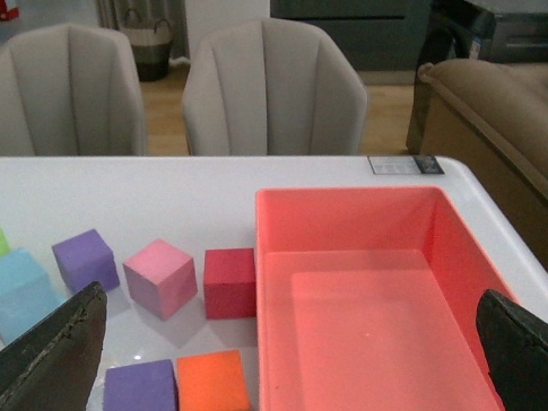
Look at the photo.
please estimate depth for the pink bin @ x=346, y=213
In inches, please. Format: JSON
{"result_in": 24.1}
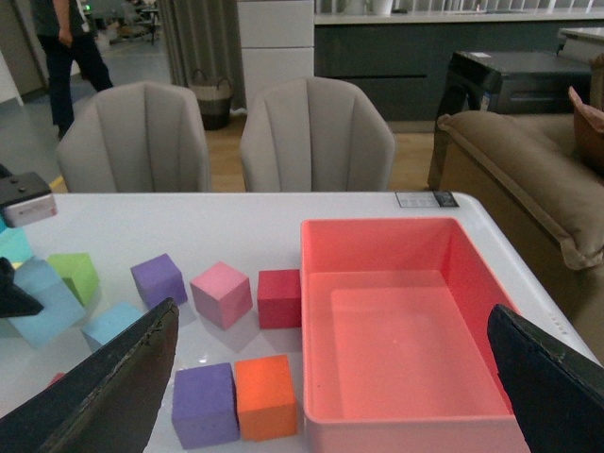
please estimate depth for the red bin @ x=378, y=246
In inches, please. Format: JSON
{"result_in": 24.2}
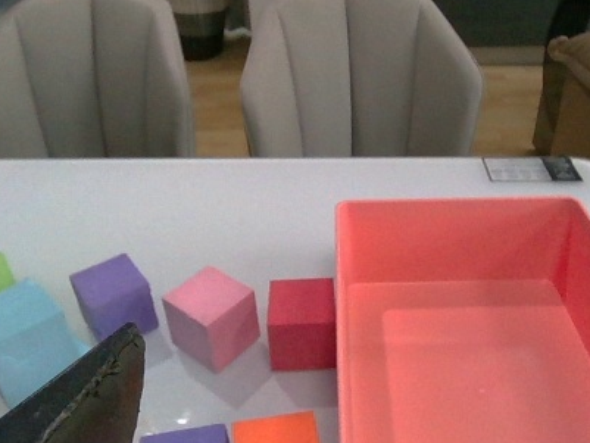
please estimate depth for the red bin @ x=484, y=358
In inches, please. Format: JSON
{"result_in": 21.2}
